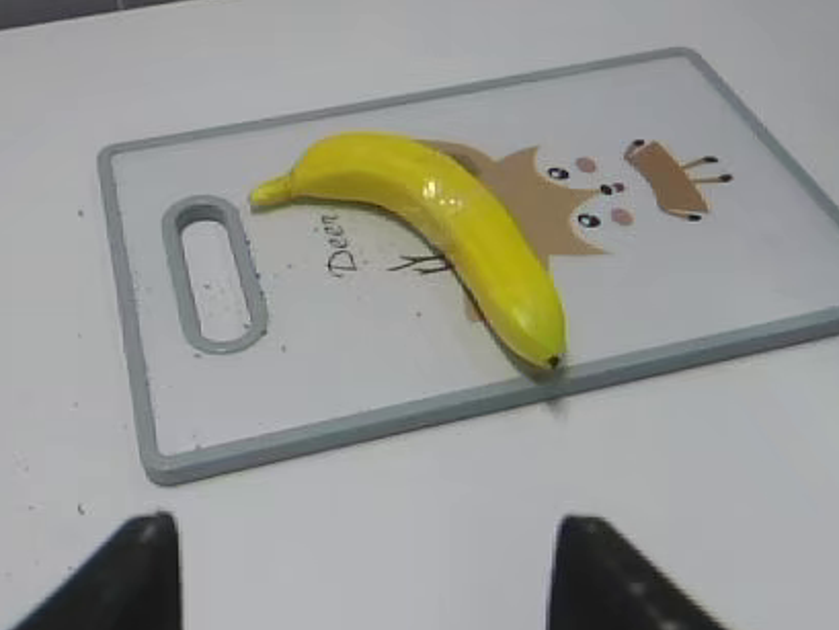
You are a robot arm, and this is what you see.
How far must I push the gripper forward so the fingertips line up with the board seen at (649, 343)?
31.4 cm in the pointing direction.
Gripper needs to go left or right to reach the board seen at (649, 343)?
Should be right.
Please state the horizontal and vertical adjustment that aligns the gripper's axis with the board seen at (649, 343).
Shift 13.2 cm right and 9.9 cm down.
